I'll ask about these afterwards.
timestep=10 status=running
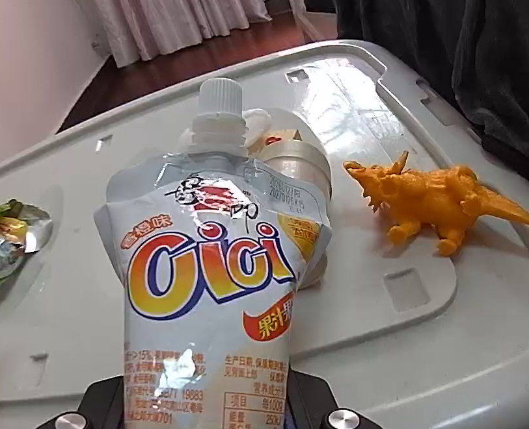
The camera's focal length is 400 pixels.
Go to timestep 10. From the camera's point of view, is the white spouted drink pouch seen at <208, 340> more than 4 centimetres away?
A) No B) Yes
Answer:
B
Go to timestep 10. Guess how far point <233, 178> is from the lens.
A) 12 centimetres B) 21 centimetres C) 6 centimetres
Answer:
A
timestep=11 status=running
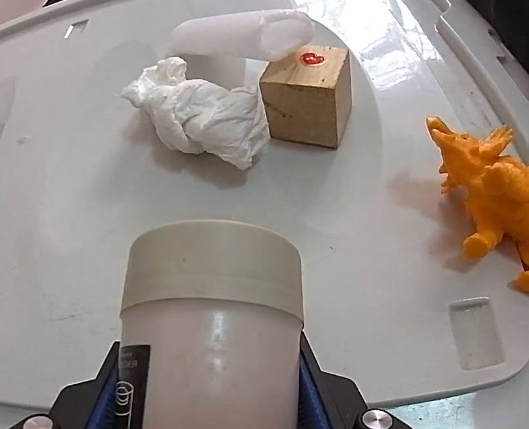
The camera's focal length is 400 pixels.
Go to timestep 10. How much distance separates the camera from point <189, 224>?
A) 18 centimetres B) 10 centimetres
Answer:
B
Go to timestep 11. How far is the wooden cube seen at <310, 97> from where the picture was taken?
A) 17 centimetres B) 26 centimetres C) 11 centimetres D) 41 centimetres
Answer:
A
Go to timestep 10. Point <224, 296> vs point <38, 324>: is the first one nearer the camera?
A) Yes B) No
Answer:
A
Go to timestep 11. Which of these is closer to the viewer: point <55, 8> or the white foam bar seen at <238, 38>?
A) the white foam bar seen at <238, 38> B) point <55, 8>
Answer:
A
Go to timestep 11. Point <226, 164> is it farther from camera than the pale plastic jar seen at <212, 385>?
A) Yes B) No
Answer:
A
